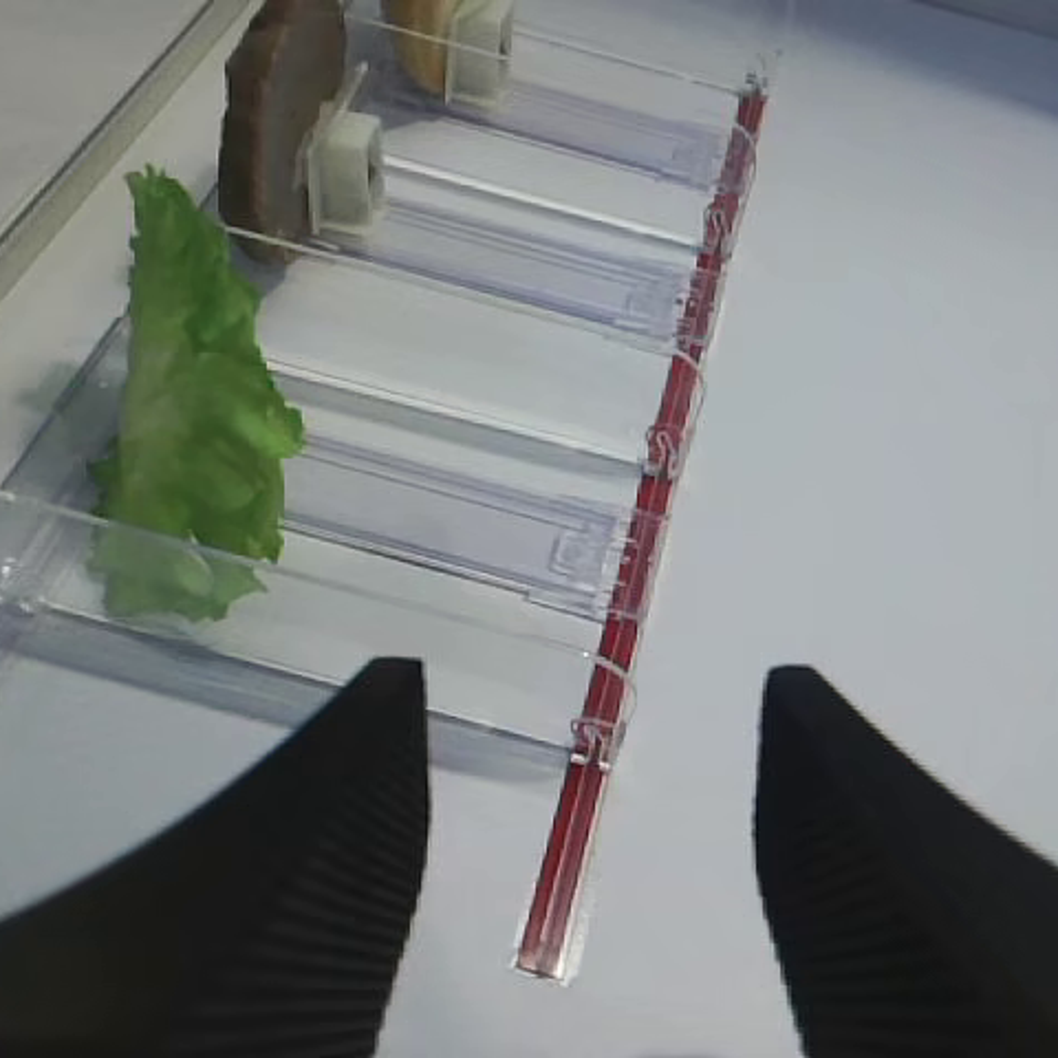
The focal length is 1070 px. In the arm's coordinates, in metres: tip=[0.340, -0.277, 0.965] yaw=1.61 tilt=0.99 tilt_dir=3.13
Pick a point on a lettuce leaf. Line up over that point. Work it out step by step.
Lettuce leaf: at (197, 422)
Going straight down, the gripper lands at: (543, 999)
Gap right in the image ~ -0.092 m
Gap up in the image ~ 0.116 m
Image right, in the arm's axes = (cos(yaw), sin(yaw)) = (cos(1.61), sin(1.61)) = (-0.039, 0.999)
Image up, in the arm's axes = (-sin(yaw), cos(yaw)) = (-0.999, -0.039)
Move = gap right * image right + gap up * image up = -0.092 * (-0.039, 0.999) + 0.116 * (-0.999, -0.039) = (-0.112, -0.096) m
Target = tip + move = (0.340, -0.277) + (-0.112, -0.096) = (0.228, -0.373) m
Length of the move = sqrt((-0.112)**2 + (-0.096)**2) = 0.148 m
Lined up to begin with (within 0.02 m)? 0.148 >= 0.02, so no
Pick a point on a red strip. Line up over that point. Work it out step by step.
Red strip: at (657, 510)
Going straight down, the gripper lands at: (543, 999)
Gap right in the image ~ 0.032 m
Gap up in the image ~ 0.147 m
Image right, in the arm's axes = (cos(yaw), sin(yaw)) = (cos(1.61), sin(1.61)) = (-0.039, 0.999)
Image up, in the arm's axes = (-sin(yaw), cos(yaw)) = (-0.999, -0.039)
Move = gap right * image right + gap up * image up = 0.032 * (-0.039, 0.999) + 0.147 * (-0.999, -0.039) = (-0.148, 0.026) m
Target = tip + move = (0.340, -0.277) + (-0.148, 0.026) = (0.192, -0.251) m
Length of the move = sqrt((-0.148)**2 + 0.026**2) = 0.150 m
Lined up to begin with (within 0.02 m)? 0.150 >= 0.02, so no
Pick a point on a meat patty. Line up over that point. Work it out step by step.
Meat patty: at (276, 131)
Going straight down, the gripper lands at: (543, 999)
Gap right in the image ~ -0.093 m
Gap up in the image ~ 0.231 m
Image right, in the arm's axes = (cos(yaw), sin(yaw)) = (cos(1.61), sin(1.61)) = (-0.039, 0.999)
Image up, in the arm's axes = (-sin(yaw), cos(yaw)) = (-0.999, -0.039)
Move = gap right * image right + gap up * image up = -0.093 * (-0.039, 0.999) + 0.231 * (-0.999, -0.039) = (-0.227, -0.102) m
Target = tip + move = (0.340, -0.277) + (-0.227, -0.102) = (0.113, -0.379) m
Length of the move = sqrt((-0.227)**2 + (-0.102)**2) = 0.249 m
Lined up to begin with (within 0.02 m)? 0.249 >= 0.02, so no
